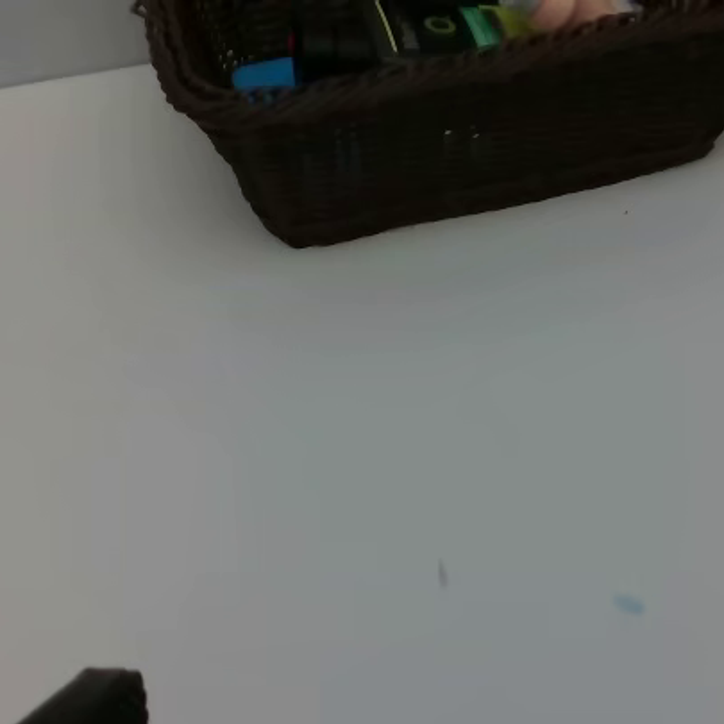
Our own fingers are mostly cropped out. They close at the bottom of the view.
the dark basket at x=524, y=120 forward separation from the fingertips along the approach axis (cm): 39
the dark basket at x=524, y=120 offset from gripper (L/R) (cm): right: 3
